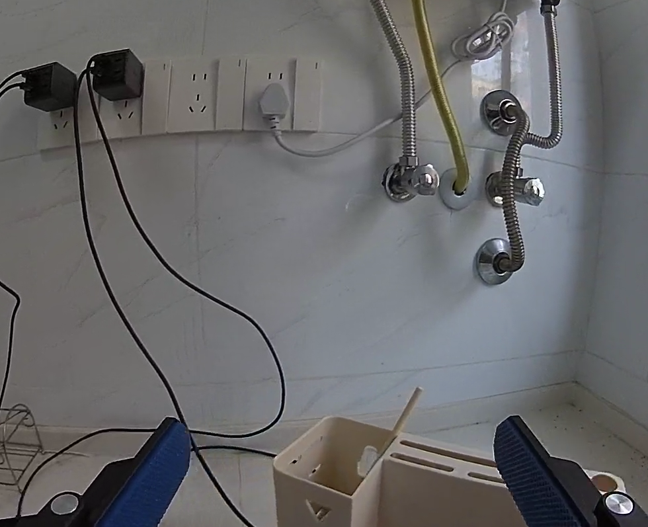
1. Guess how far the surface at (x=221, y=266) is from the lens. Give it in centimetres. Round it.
46 cm.
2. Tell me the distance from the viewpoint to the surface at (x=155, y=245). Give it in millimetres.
445 mm.
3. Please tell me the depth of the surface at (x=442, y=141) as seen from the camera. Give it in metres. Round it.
0.48 m.
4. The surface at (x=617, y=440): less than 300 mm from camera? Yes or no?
No.
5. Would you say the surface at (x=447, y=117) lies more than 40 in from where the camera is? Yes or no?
No.
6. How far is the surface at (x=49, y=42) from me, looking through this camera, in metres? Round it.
0.37 m.
